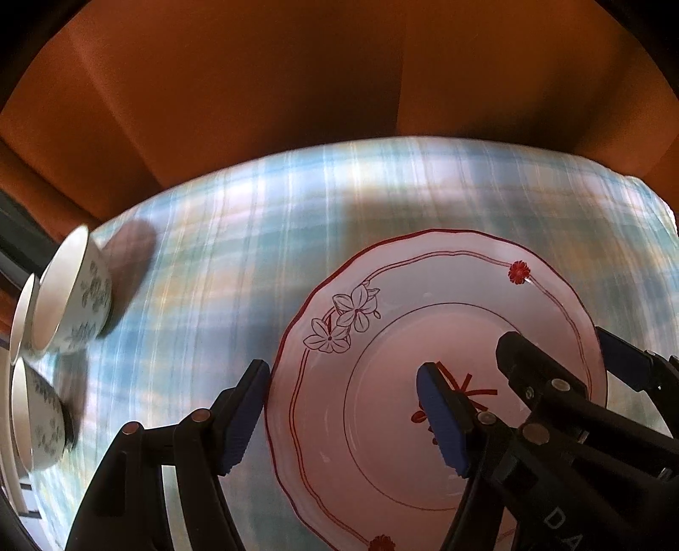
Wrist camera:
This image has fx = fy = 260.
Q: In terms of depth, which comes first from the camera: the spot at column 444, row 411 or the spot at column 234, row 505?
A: the spot at column 444, row 411
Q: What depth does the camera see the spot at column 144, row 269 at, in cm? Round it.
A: 19 cm
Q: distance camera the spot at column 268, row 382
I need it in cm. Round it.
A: 10 cm
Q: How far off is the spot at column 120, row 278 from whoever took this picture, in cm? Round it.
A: 20 cm
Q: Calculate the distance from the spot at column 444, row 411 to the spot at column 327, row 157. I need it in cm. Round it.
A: 20 cm
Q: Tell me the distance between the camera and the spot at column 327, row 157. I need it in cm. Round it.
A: 20 cm
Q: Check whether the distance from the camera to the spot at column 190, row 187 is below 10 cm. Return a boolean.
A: false
